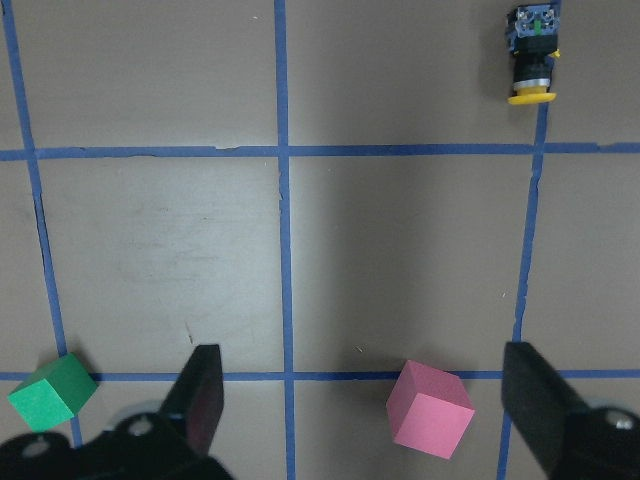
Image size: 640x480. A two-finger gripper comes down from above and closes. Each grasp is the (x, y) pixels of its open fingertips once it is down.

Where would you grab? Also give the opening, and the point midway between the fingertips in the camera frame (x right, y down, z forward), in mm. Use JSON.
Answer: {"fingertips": [[30, 352], [82, 422]], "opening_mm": 90, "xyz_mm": [-275, 152, 472]}

